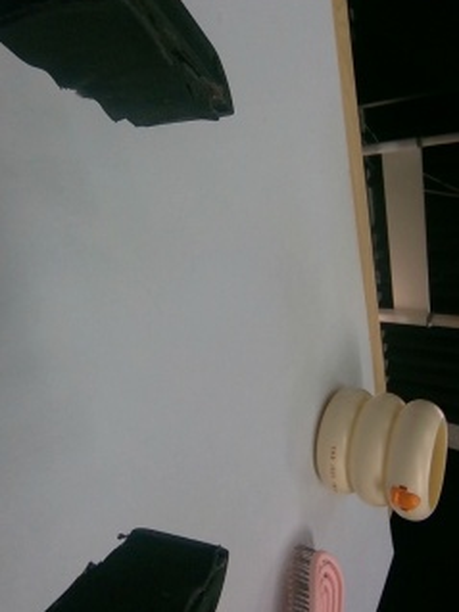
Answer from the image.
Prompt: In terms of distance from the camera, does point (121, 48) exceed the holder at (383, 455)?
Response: No

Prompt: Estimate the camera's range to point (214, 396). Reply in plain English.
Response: The photo places point (214, 396) at a depth of 10.6 in.

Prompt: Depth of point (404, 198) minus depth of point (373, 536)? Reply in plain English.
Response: Behind point (373, 536), at a greater camera distance, sits point (404, 198), by 43.5 in.

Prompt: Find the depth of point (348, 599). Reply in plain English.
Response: The distance from the camera to point (348, 599) comes out to 20.0 in.

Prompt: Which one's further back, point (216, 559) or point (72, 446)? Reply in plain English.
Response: Checking point (216, 559) against point (72, 446), the farther from the camera turns out to be point (72, 446).

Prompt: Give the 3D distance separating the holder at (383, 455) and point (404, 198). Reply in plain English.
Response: The straight-line distance between the holder at (383, 455) and point (404, 198) is 61.0 in.

